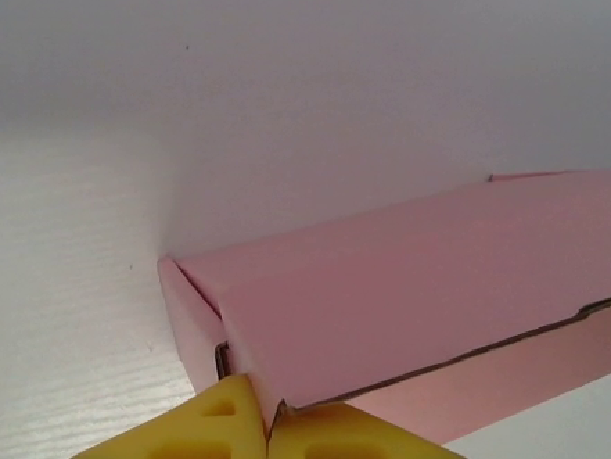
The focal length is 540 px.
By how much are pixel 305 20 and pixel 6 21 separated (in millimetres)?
105

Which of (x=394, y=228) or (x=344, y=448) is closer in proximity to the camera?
(x=344, y=448)

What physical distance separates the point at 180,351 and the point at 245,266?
4.1 centimetres

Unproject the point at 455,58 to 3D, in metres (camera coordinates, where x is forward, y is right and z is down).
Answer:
(0.234, 0.064, -0.073)

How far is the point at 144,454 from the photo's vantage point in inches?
2.62

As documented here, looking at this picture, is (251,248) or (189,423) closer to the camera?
(189,423)

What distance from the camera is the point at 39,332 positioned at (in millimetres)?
181

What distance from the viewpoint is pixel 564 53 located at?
257 millimetres

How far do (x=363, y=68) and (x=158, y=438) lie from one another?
0.585 feet

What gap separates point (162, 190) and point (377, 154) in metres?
0.089

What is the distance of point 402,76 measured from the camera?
0.225 m

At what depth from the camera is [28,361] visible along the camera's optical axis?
0.180 m

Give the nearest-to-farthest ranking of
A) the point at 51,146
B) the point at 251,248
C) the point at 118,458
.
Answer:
the point at 118,458
the point at 51,146
the point at 251,248

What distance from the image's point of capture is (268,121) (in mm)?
204

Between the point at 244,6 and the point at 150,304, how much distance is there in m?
0.114

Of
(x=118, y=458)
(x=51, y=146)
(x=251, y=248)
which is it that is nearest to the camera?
(x=118, y=458)

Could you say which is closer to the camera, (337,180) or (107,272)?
(107,272)

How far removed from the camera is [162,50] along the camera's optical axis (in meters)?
0.186

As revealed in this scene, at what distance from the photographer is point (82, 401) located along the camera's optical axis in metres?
0.188

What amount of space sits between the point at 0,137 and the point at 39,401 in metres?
0.090

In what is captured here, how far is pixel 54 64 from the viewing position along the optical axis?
0.172 metres

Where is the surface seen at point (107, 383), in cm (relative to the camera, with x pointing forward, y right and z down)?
(19.1, -7.1, 5.5)

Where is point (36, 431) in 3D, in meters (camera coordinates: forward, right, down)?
(0.183, -0.093, 0.070)
